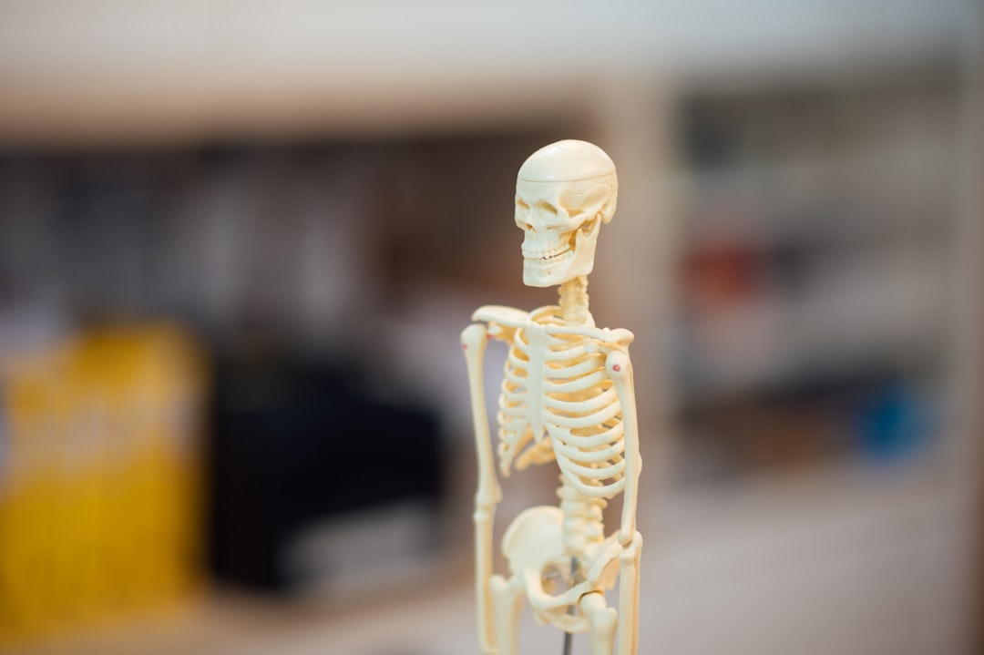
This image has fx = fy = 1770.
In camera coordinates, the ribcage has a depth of 29 inches.
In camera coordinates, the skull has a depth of 28 inches.
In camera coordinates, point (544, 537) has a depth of 30 inches.
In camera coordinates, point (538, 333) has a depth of 29 inches.
